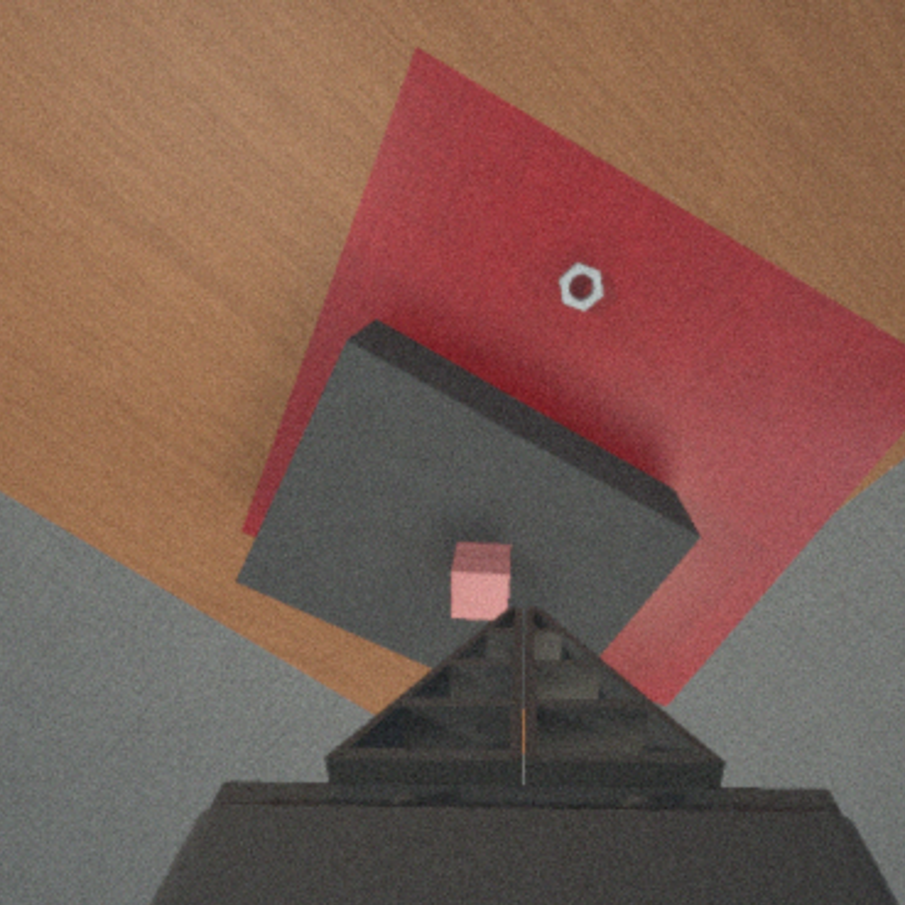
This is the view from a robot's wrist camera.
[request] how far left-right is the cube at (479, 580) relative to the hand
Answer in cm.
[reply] left 2.7 centimetres
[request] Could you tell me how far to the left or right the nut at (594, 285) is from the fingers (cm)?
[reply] right 4.5 centimetres
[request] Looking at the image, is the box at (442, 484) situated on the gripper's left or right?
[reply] left
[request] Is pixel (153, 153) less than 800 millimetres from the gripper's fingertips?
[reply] yes
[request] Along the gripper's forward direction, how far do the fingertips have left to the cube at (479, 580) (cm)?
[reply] approx. 17.2 centimetres
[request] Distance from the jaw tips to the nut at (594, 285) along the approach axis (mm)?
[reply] approx. 264 millimetres
